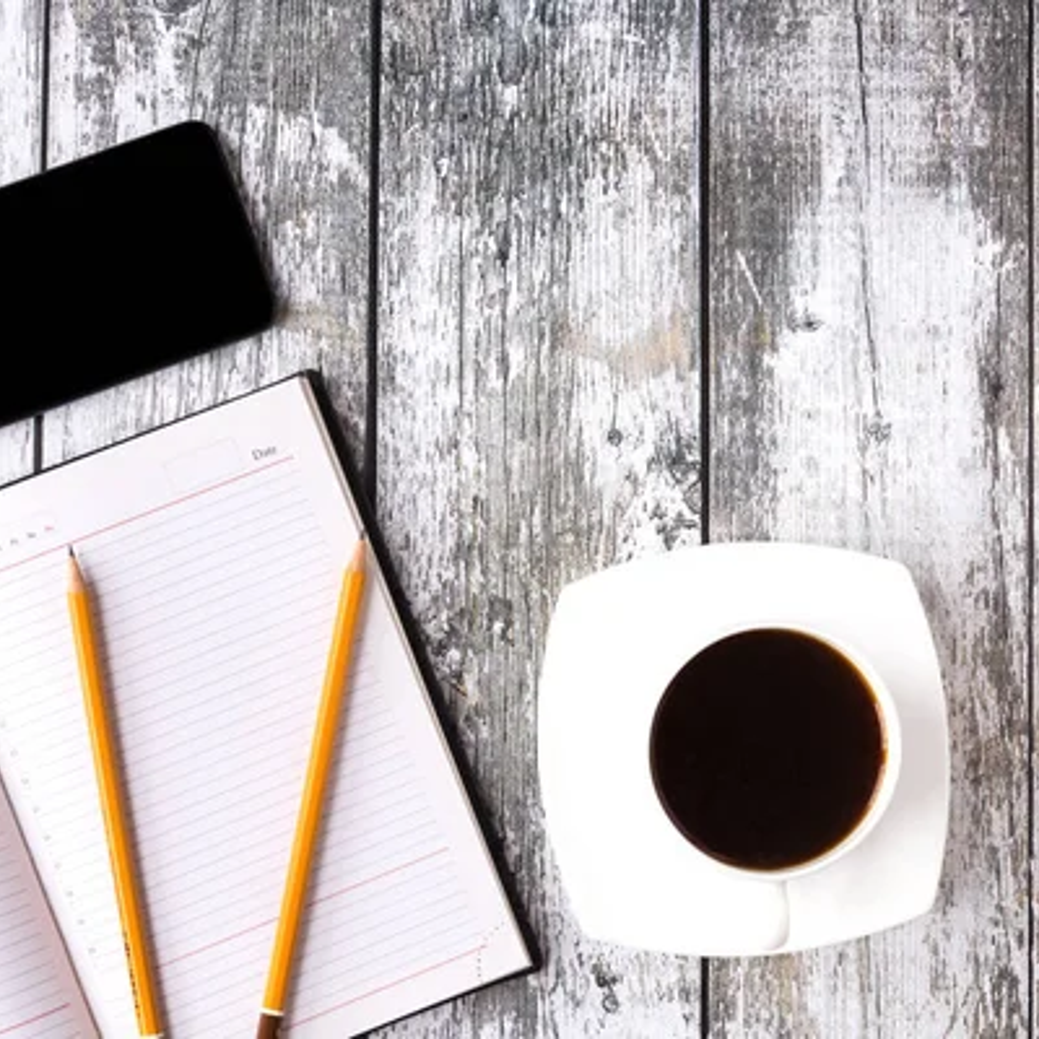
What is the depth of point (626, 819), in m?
0.599
